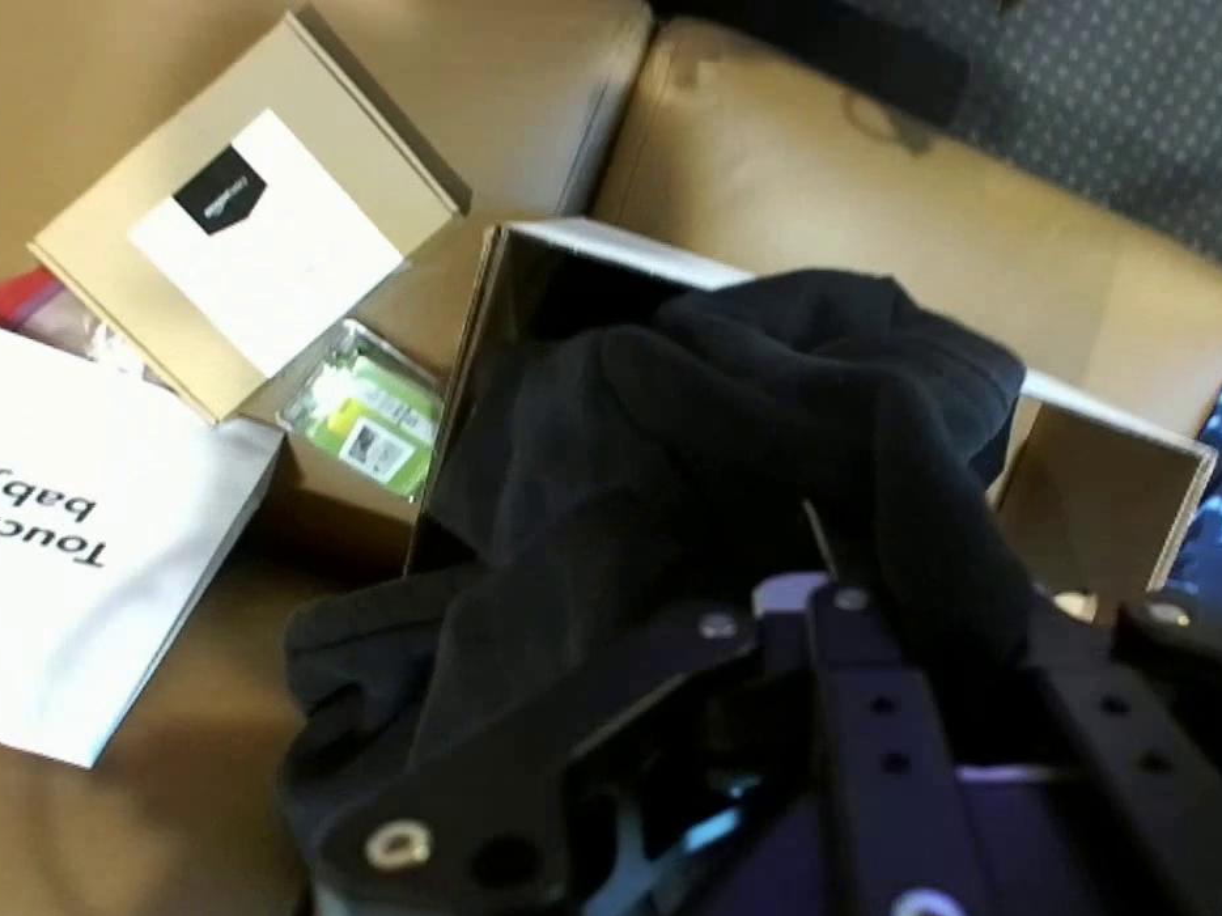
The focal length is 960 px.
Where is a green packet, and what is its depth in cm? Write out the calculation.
Position in the image: (363, 410)
Endpoints: (344, 463), (409, 361)
Apparent size = √((409 − 344)² + (463 − 361)²) = 121 px
Real size ≈ 8.9 cm
Depth = focal length × real size ÷ apparent size = 960 × 8.9 ÷ 121 = 70.6 cm
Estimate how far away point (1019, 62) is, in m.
1.21
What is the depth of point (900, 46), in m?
1.19
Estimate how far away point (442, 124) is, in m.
0.69
